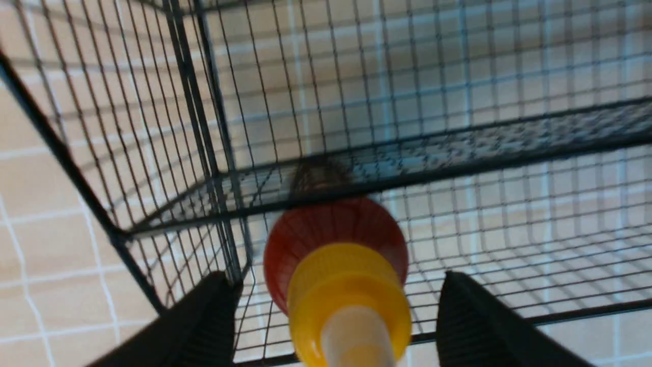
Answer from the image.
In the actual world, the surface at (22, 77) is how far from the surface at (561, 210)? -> I'd say 34 centimeters.
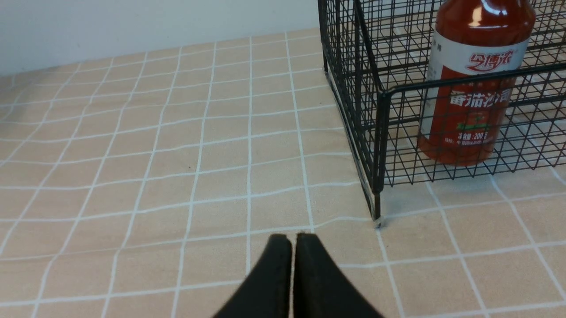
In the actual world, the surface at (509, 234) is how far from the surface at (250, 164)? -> I'd say 21 centimeters.
